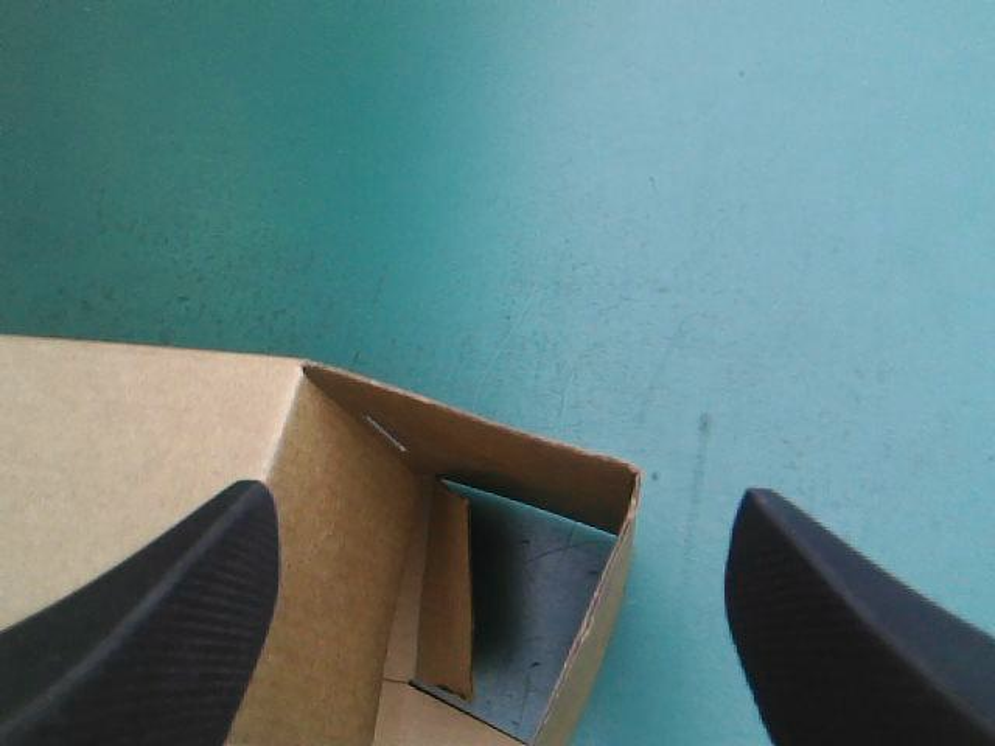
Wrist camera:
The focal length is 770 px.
<question>What distance along the pointing axis separates the jaws from the box at (122, 435)? Reply in plain English.</question>
<answer>Moving straight along its axis, the tool tip reaches the level of the box at (122, 435) after 13.2 cm.</answer>
<question>Is the target, the box at (122, 435), left or right of where the fingers are? Reply in plain English.</question>
<answer>Horizontally, the box at (122, 435) is offset from the gripper to the left.</answer>
